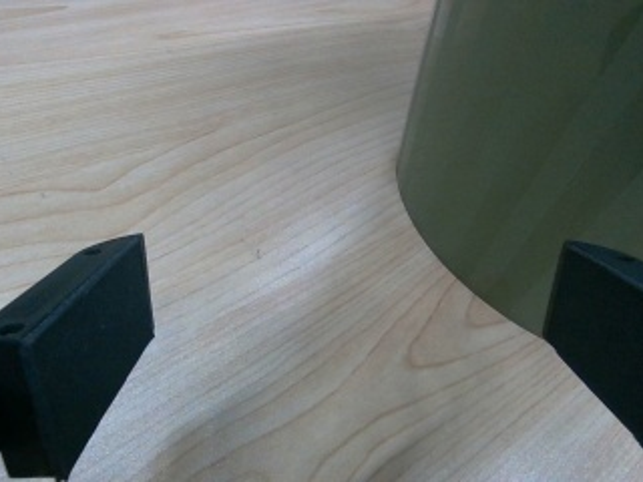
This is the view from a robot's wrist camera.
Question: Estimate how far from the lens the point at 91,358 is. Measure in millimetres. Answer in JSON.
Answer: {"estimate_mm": 70}

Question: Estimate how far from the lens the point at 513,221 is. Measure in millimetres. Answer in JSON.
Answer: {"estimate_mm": 132}

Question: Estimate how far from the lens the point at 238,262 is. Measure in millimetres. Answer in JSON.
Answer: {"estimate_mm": 150}

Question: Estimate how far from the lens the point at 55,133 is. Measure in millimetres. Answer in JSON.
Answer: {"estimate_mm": 178}

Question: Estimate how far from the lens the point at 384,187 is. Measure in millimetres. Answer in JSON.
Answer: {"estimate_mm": 188}

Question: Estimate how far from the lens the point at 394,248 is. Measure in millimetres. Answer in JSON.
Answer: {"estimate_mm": 166}

